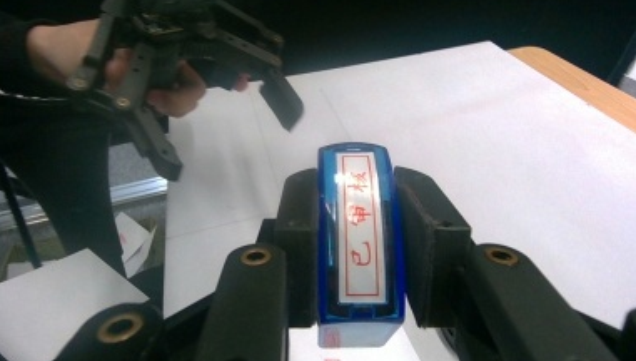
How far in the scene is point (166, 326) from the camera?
0.213ft

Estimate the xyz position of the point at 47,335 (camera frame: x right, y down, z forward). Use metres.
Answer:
(-0.208, 0.119, 0.281)

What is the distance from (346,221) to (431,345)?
0.650 feet

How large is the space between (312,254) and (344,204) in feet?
0.06

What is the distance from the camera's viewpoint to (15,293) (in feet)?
0.98

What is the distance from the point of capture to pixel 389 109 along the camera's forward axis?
448 millimetres

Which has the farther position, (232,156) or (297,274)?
(232,156)

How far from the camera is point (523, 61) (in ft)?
1.81

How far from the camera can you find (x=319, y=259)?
83 mm

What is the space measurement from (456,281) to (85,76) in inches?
8.28

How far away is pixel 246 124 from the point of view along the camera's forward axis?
44.0 cm

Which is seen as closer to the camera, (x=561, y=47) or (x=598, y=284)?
(x=598, y=284)

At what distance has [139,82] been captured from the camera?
0.661ft

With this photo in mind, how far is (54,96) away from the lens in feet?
1.01

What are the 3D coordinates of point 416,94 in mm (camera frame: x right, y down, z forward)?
(128, -112, 469)

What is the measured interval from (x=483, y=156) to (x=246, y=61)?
264mm

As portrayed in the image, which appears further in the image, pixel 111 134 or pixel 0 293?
pixel 111 134

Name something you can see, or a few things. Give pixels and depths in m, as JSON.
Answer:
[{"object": "blue rectangular stamp", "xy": [358, 244], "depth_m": 0.084}]
